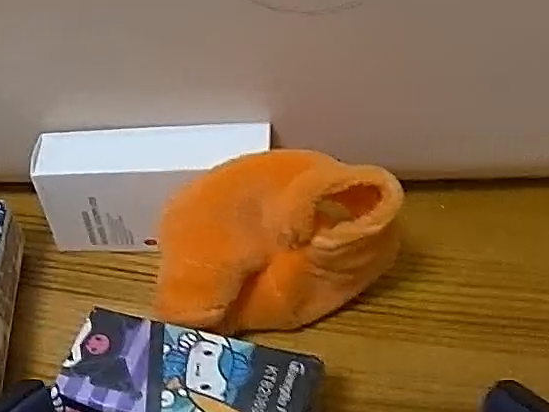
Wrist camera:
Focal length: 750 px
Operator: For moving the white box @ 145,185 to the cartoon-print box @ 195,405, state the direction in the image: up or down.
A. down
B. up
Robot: A
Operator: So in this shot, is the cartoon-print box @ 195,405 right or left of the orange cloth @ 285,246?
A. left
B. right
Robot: A
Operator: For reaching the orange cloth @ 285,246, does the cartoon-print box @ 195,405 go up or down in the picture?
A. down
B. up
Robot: B
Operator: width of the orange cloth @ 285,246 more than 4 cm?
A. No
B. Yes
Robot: B
